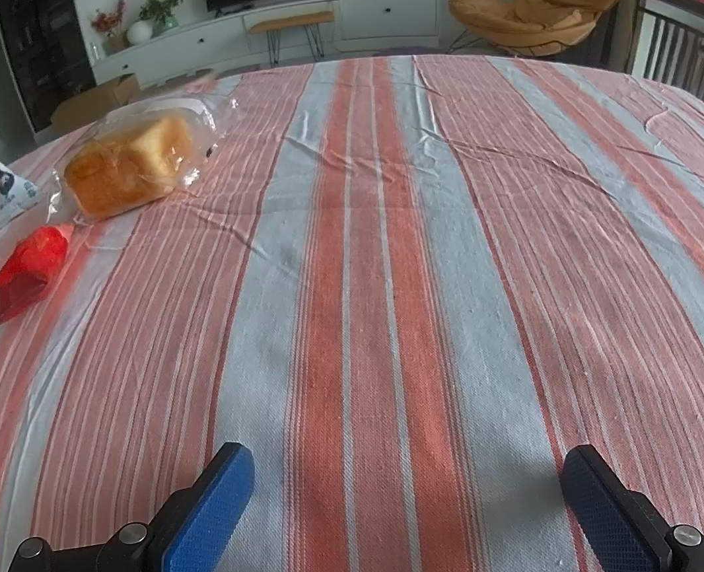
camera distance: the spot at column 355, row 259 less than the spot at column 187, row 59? yep
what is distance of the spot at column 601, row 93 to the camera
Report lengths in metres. 0.316 meters
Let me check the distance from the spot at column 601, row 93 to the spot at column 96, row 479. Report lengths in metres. 0.474 meters
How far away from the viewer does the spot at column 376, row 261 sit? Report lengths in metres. 0.168 meters
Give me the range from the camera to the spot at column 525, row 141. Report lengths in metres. 0.236 meters
